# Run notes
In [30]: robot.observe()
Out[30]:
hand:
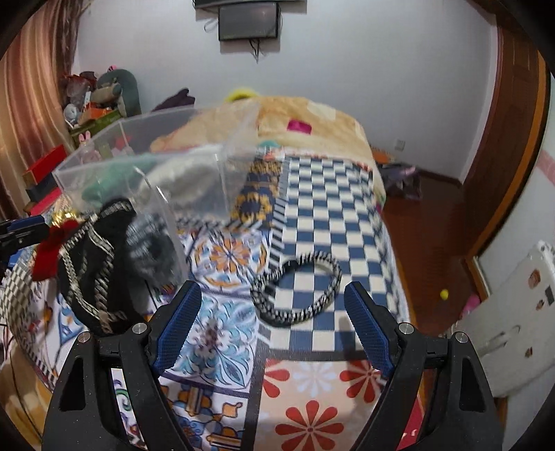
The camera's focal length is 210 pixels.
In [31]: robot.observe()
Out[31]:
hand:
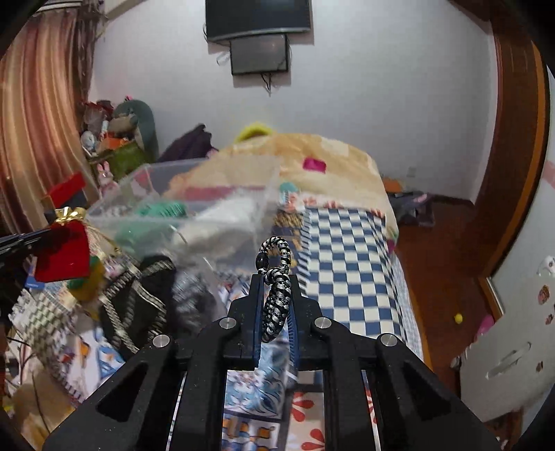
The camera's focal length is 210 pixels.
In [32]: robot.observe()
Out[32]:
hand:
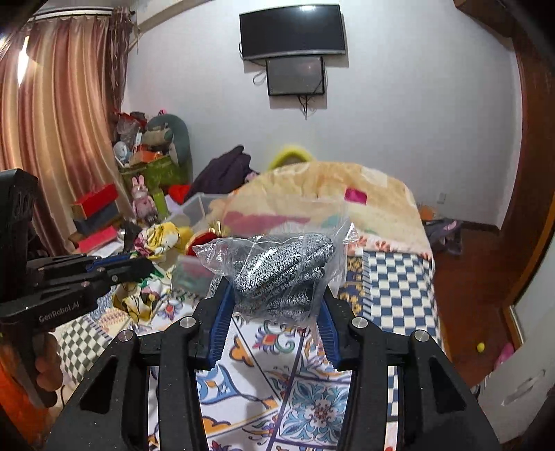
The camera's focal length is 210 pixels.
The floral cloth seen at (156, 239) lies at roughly 17.2 centimeters from the camera.
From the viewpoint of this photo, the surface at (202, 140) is 167.1 centimeters away.
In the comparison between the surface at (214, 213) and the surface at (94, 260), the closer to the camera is the surface at (94, 260).
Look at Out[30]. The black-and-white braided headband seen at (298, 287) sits 15.2 centimeters from the camera.
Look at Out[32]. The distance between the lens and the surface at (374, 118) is 124.2 centimeters.
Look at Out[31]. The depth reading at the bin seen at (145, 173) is 33.3 centimeters.
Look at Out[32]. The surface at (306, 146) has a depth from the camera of 150.1 centimeters.
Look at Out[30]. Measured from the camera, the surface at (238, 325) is 13.2 centimeters away.
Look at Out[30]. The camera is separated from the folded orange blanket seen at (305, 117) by 69.4 centimeters.
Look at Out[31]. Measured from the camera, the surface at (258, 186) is 32.4 centimeters away.
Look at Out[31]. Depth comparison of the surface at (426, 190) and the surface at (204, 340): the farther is the surface at (426, 190).
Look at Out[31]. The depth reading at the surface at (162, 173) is 33.3 centimeters.
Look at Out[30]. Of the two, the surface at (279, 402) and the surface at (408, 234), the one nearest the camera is the surface at (279, 402).
